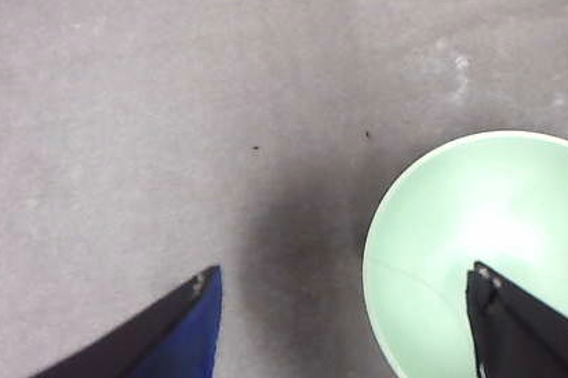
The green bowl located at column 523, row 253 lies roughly 26 cm from the fingertips.
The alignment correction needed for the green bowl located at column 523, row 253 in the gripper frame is 10 cm to the right and 11 cm down.
